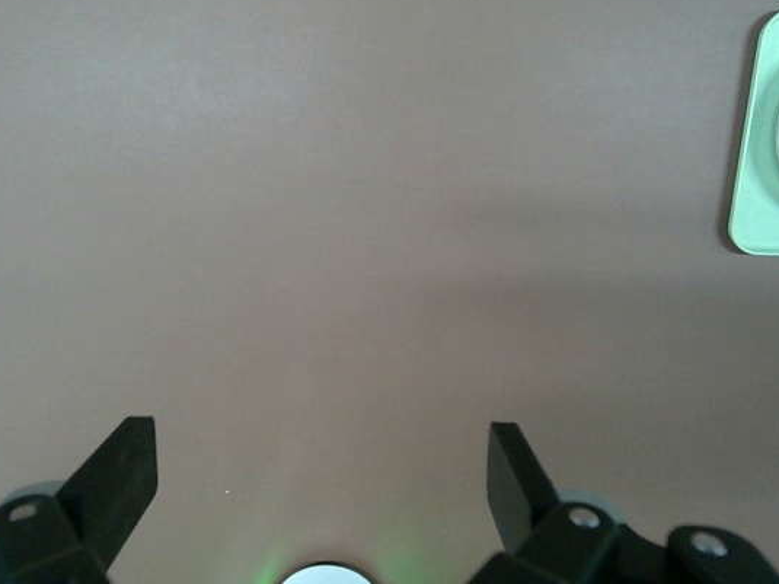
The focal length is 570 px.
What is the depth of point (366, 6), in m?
0.60
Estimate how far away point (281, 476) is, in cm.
69.6
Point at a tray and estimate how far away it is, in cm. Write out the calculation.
Pixel: (772, 223)
Edge pixels: (773, 16), (773, 254)
Span in the image = 254 - 16 = 238 px
Physical span ~ 25.8 cm
Depth = focal length * physical span / span in the image = 570 * 25.8 / 238 = 61.8 cm
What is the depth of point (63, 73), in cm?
61.1
